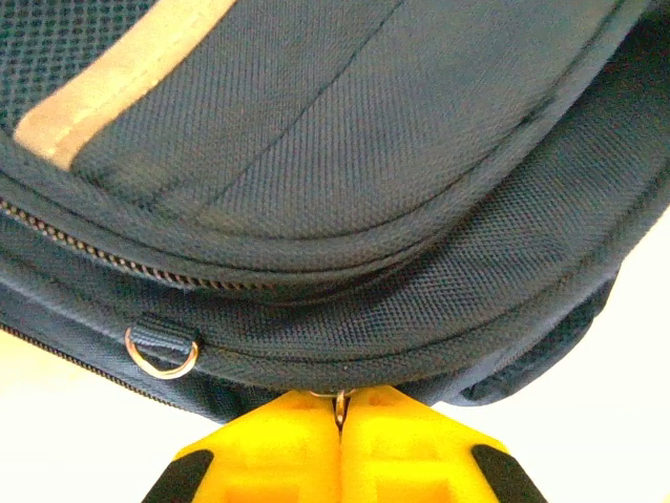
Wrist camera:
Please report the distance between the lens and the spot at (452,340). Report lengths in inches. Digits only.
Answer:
3.3
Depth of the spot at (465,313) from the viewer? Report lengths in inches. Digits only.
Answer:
3.3
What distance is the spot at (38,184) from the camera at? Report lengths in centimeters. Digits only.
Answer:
7.2
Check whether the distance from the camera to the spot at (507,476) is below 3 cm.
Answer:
nope
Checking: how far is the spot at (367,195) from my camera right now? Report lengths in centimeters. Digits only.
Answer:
7.8
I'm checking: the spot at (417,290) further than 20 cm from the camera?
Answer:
nope
